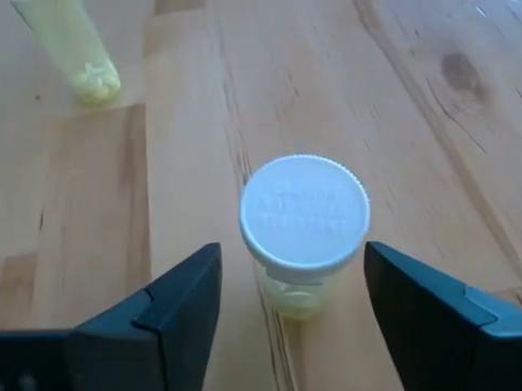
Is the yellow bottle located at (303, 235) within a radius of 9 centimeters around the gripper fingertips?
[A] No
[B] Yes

[B]

